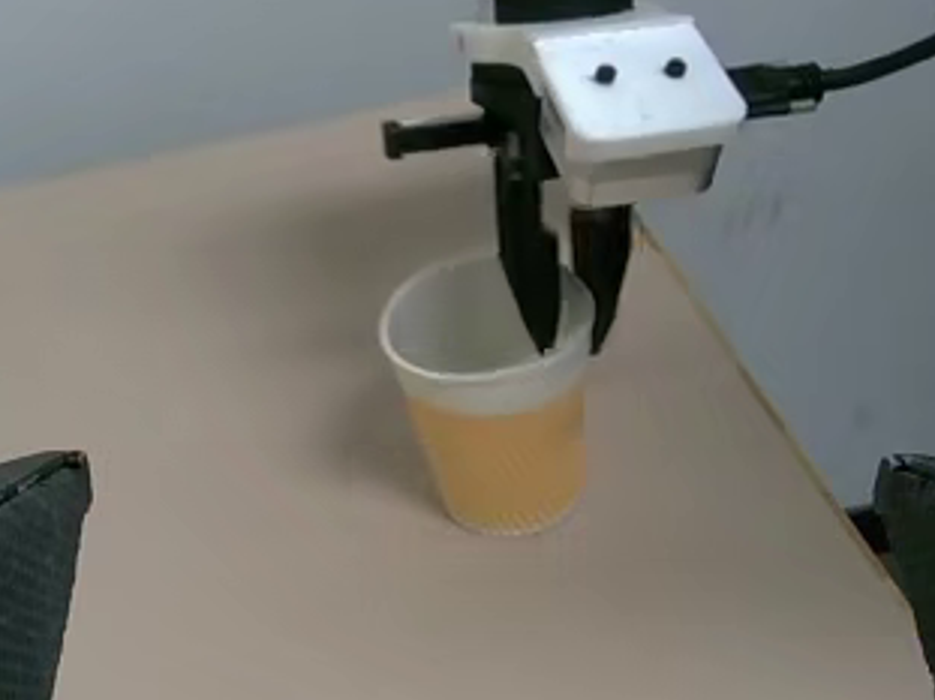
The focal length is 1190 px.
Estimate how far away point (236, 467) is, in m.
0.470
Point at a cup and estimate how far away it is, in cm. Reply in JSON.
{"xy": [494, 404], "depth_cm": 38.7}
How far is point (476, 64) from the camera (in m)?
0.355
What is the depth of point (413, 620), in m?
0.400
